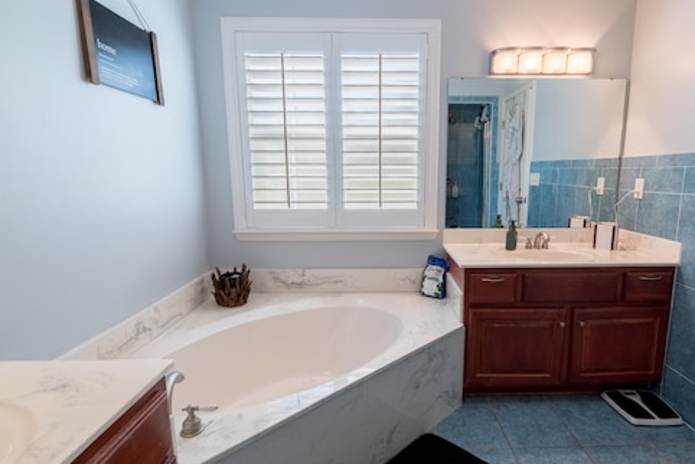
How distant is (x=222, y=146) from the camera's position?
2.51 metres

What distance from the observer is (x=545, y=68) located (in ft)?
7.25

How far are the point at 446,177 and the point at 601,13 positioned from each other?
4.52 feet

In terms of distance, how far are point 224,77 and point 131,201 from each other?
1027 mm

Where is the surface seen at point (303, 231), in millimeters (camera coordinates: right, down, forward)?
(-267, -4, 2508)

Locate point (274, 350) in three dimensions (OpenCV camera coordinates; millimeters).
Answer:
(-409, 698, 2276)

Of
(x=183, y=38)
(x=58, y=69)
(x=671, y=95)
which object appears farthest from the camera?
(x=183, y=38)

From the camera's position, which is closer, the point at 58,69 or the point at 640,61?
the point at 58,69

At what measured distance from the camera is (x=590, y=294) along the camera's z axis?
6.27 feet

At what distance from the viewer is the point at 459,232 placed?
244cm

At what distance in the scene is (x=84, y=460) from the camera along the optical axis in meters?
0.76

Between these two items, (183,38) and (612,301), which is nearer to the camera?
(612,301)

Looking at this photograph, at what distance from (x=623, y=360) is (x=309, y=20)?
2.69 metres

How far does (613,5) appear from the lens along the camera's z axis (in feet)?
7.06

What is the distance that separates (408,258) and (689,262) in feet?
5.06

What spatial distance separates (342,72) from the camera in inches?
92.1

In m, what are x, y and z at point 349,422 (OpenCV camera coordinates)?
(0.02, 0.78, 1.55)

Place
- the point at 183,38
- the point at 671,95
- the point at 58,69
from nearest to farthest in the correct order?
the point at 58,69
the point at 671,95
the point at 183,38

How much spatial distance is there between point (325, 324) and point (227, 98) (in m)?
1.52

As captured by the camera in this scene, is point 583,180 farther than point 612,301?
Yes

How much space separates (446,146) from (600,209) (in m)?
1.10

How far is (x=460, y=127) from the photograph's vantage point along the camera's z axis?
92.1 inches

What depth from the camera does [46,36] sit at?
4.62ft
